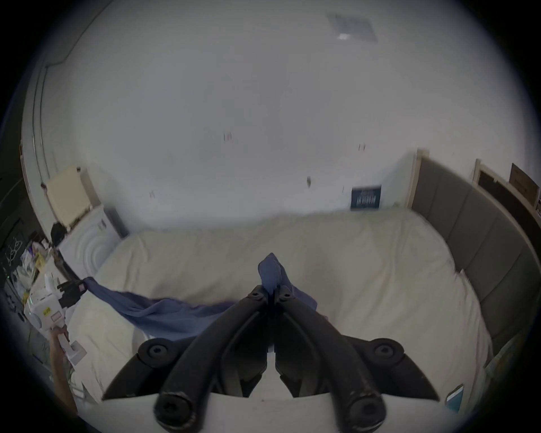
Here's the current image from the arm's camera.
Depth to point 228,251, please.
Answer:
Roughly 0.672 meters.
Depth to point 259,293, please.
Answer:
Roughly 0.097 meters.
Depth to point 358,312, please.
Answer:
Roughly 0.347 meters.
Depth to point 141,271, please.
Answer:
Roughly 0.618 meters.
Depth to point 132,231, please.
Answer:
Roughly 1.132 meters.
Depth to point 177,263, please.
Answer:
Roughly 0.651 meters.
